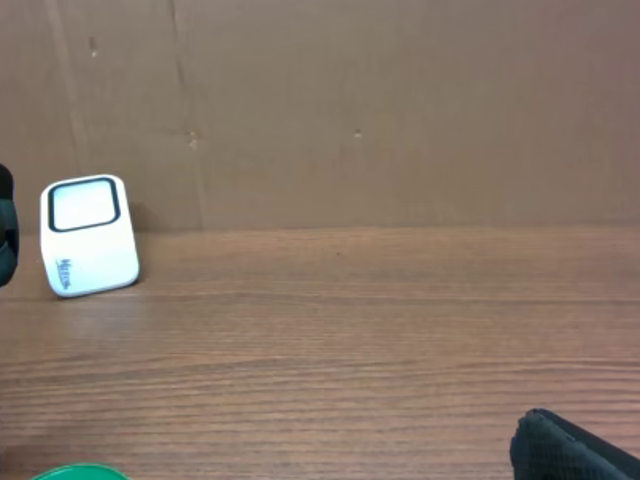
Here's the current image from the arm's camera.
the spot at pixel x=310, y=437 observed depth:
0.335 m.
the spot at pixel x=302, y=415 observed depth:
0.354 m.
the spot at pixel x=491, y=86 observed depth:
0.566 m.
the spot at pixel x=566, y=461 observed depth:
0.084 m.
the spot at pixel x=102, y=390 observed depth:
0.376 m.
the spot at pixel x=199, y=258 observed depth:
0.576 m.
